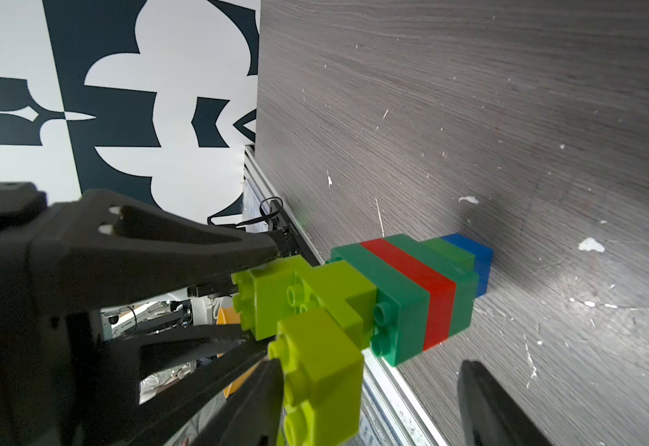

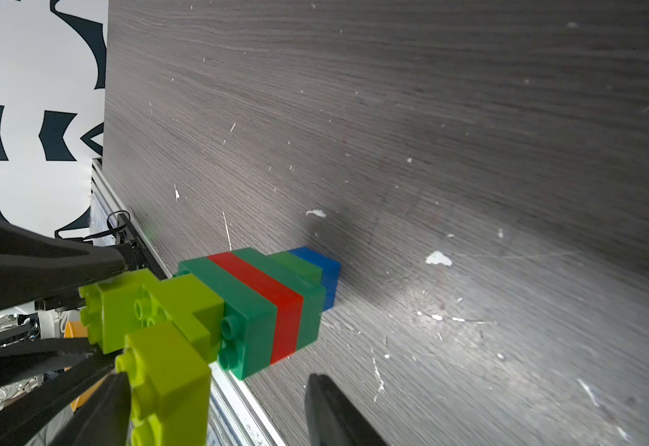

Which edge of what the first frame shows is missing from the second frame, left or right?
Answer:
Left.
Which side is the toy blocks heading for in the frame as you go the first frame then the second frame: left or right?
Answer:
Left.
